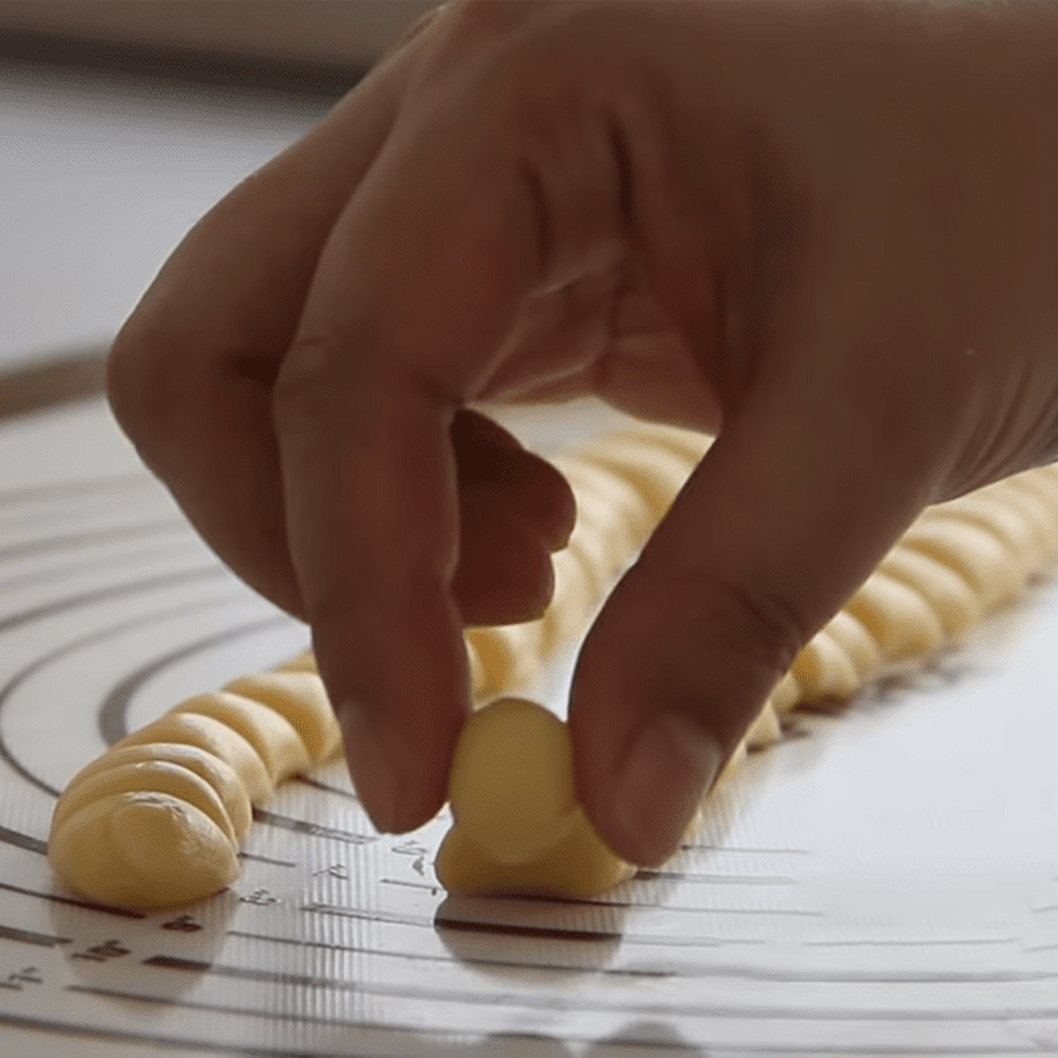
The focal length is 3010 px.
viewer distance to the small dough ball at (536, 874) (centimetres) ... 43
the dough piece at (520, 810) longest dimension (centimetres) ... 3
the small dough ball at (536, 874) actual length (centimetres) ... 3
